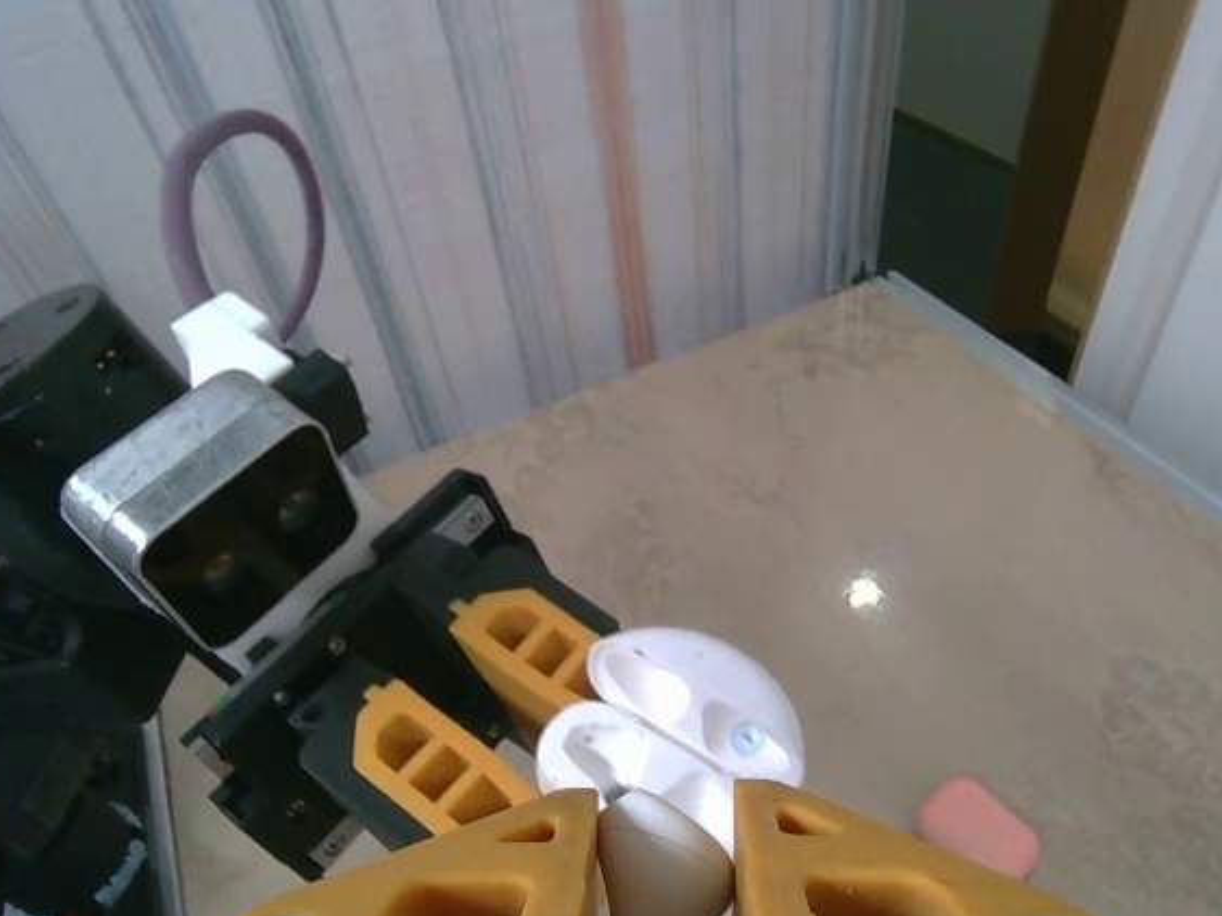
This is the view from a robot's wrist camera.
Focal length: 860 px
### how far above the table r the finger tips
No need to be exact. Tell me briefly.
The drop is 15 inches.

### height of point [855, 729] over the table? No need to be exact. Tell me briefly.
Its height is 0 inches.

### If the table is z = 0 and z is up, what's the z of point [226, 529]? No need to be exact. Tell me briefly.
It's 14 inches up.

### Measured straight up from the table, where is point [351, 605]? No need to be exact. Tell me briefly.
It's 13 inches up.

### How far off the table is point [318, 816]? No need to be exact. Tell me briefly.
It's 11 inches up.

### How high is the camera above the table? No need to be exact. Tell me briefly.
It's 19 inches up.

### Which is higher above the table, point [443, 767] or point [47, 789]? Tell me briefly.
Point [443, 767] is higher.

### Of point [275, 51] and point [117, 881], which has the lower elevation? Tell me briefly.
Point [117, 881] is lower.

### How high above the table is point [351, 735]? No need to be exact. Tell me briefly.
It's 12 inches up.

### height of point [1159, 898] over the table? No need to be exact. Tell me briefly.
Its height is 0 inches.

